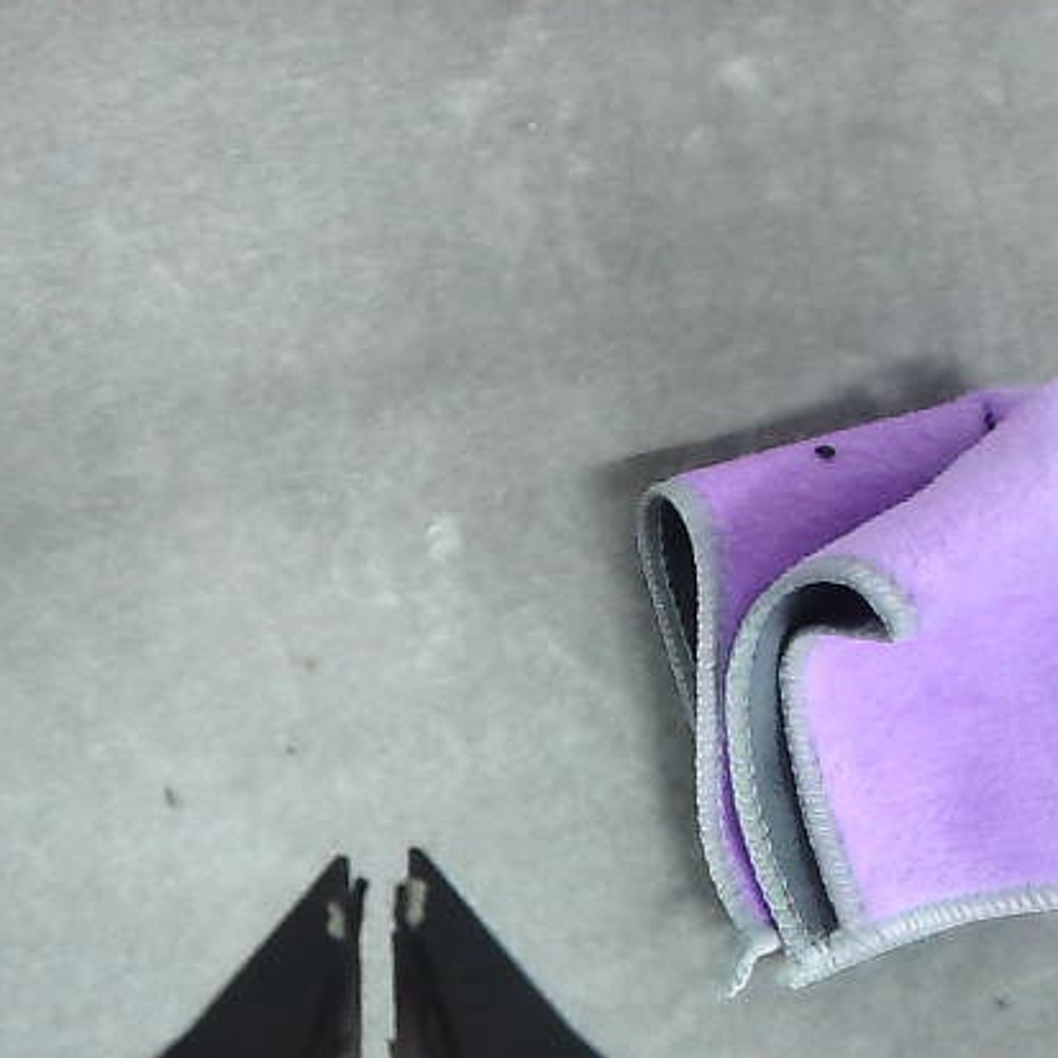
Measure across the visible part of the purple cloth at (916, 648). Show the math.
Actual span ≈ 12.3 cm
Edge pixels: (858, 430), (988, 915)
Apparent span = √((988 - 858)² + (915 - 430)²) = 502 px
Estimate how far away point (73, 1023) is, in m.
0.25
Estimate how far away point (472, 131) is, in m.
0.28
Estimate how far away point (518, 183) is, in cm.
28.7
